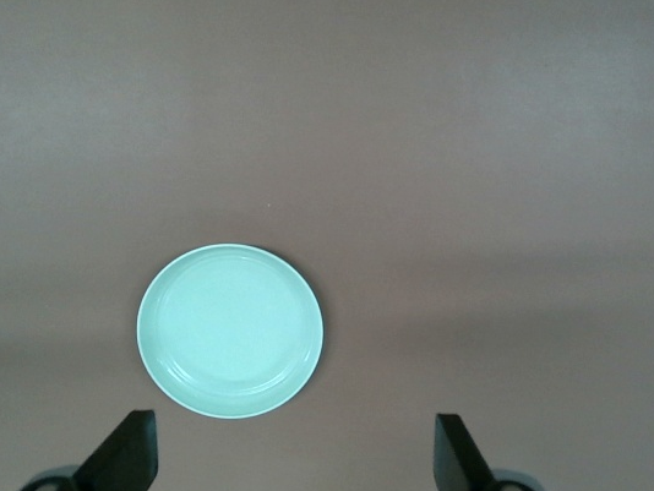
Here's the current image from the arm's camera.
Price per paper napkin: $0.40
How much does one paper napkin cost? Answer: One paper napkin costs $0.40.
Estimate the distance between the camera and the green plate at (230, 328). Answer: approximately 53.3 cm
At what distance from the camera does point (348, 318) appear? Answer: approximately 53.9 cm
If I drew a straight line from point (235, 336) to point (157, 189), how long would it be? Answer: approximately 18.2 cm
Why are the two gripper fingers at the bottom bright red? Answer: They aren't red; the gripper fingers at the bottom are black.
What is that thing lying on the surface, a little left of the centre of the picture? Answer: It's a round plate.
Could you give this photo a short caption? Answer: Lone dish on a plain surface
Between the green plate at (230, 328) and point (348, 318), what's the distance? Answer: approximately 13.3 cm
